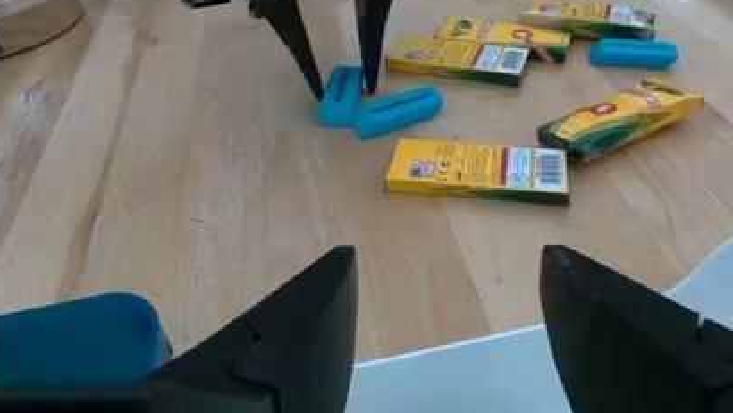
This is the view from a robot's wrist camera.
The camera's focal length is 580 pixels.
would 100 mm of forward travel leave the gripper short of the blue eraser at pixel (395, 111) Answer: Yes
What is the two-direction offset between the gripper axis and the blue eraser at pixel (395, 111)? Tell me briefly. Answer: The gripper should go 9 mm left and 37 mm down.
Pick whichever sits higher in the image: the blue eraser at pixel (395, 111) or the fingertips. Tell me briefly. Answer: The blue eraser at pixel (395, 111) is higher in the image.
